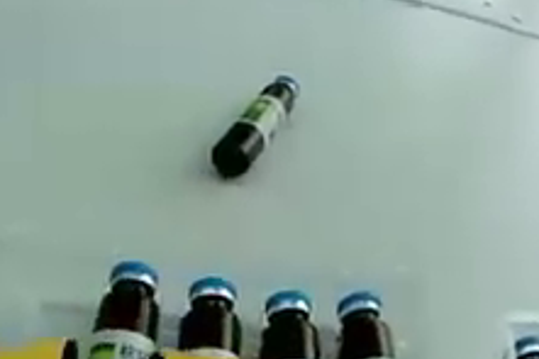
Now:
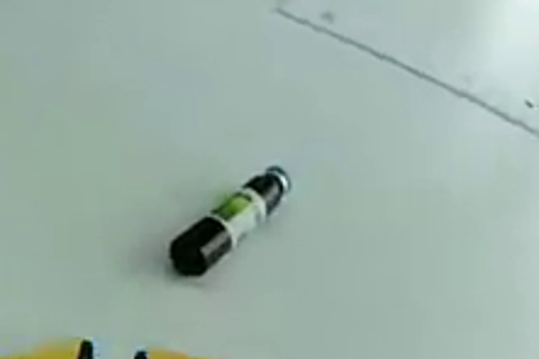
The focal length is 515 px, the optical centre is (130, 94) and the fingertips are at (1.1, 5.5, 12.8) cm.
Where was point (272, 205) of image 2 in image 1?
[288, 106]
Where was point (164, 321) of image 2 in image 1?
[224, 216]
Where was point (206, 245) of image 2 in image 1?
[243, 143]
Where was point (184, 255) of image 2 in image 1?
[225, 157]
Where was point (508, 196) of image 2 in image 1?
[490, 81]
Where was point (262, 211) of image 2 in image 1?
[281, 111]
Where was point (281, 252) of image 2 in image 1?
[307, 146]
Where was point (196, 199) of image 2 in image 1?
[219, 112]
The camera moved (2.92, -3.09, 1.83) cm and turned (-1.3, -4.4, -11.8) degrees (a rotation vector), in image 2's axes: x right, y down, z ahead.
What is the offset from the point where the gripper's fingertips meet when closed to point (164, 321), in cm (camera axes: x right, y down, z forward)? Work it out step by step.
Match in image 1: (224, 216)
Lens distortion: too large to triangulate
Estimated depth: about 17.6 cm
Right of the camera: about 1.3 cm
Down from the camera: about 8.3 cm
From the fingertips = (right, down, depth) - fingertips = (1.3, 8.3, 17.6) - (1.1, 5.5, 12.8) = (0.2, 2.8, 4.8) cm
Is that point where the fingertips would close? no
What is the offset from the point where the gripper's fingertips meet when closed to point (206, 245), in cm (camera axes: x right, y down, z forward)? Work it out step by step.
Match in image 1: (243, 143)
Lens distortion: small
Corrected for the turn = (243, 143) rotated by (1.3, 4.4, 11.8) degrees = (273, 159)
Shift in y = 159 - 245 = -86 px
Pixels from centre = 159 - 94 = 65 px
Depth = (focal length * move down - pixels from centre * move ahead) / shift = (515 * (-3.09) - 65 * 1.83) / (-86) = (-1591.35 - 118.95) / (-86) = -1710.3 / (-86) = 19.9 cm
Right of the camera: about 3.0 cm
Down from the camera: about 6.0 cm
From the fingertips = (right, down, depth) - fingertips = (3.0, 6.0, 19.9) - (1.1, 5.5, 12.8) = (1.9, 0.5, 7.1) cm
Is that point where the fingertips would close? no
